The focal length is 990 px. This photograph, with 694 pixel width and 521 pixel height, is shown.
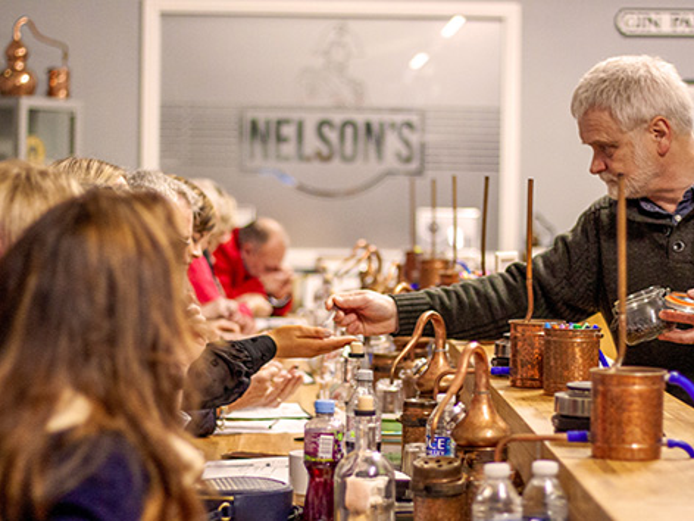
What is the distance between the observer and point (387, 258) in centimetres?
661

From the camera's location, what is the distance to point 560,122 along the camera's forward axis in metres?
6.42

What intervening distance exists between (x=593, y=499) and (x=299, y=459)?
90cm

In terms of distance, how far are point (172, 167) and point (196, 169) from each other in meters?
0.15

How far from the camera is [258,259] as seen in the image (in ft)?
18.5

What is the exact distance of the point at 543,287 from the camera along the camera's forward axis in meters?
2.49

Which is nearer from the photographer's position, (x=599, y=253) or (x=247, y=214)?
(x=599, y=253)

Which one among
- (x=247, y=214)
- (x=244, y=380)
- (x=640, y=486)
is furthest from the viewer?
(x=247, y=214)

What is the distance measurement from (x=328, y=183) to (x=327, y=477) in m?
5.12

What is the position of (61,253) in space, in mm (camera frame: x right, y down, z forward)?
(-309, -7, 1076)

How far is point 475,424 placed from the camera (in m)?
1.42

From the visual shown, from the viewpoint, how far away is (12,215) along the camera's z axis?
55.8 inches

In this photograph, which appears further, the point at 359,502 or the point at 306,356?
the point at 306,356

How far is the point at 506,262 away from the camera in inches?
116

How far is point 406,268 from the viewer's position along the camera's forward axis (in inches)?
165

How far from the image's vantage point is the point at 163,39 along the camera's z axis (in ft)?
21.2

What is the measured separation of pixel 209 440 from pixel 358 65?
14.8 ft

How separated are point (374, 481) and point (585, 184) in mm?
5250

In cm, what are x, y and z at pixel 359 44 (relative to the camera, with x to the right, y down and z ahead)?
(8, -142, 653)

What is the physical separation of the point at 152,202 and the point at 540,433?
0.66 meters

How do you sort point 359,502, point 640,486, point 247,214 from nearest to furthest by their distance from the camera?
point 640,486, point 359,502, point 247,214

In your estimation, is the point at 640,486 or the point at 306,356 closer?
the point at 640,486

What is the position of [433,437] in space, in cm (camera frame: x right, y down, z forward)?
(15, 31, 172)
